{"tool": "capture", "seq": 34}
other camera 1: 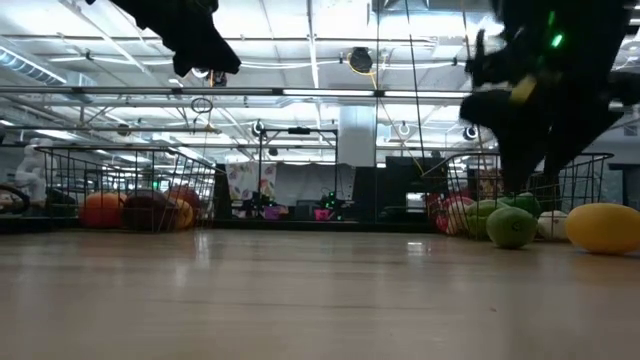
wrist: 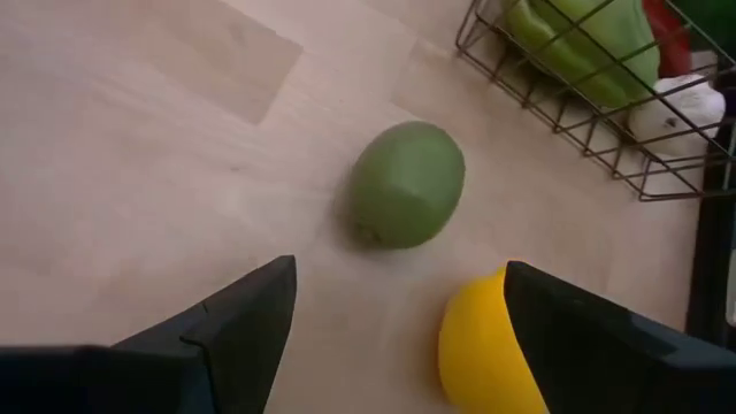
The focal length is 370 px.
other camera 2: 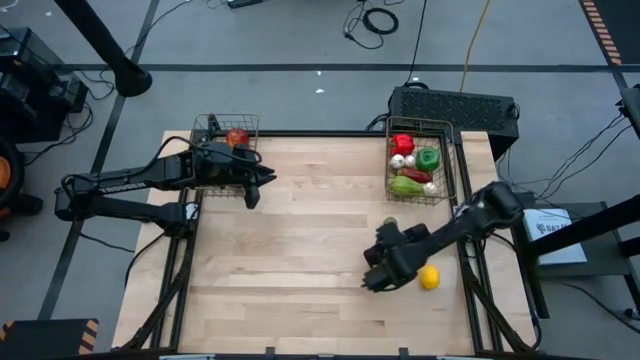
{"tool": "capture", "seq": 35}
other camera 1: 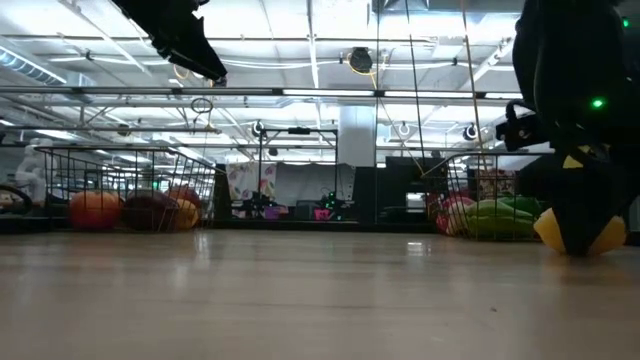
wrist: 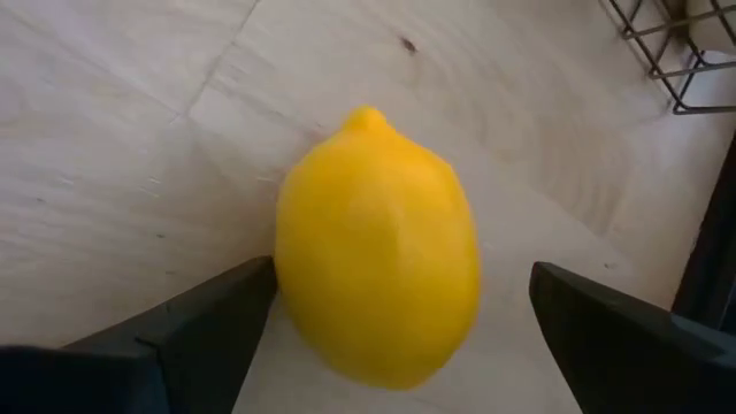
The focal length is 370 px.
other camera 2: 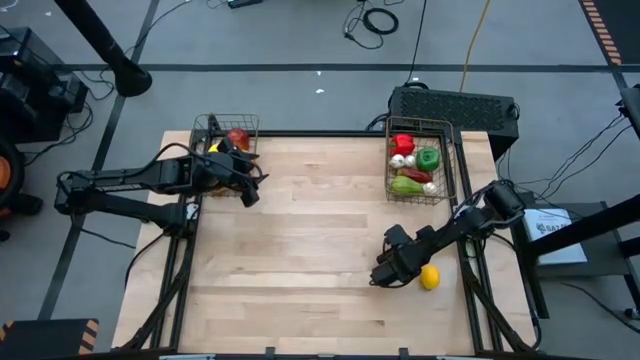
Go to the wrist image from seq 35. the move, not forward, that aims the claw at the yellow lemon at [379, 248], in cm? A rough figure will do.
left 1 cm, up 2 cm
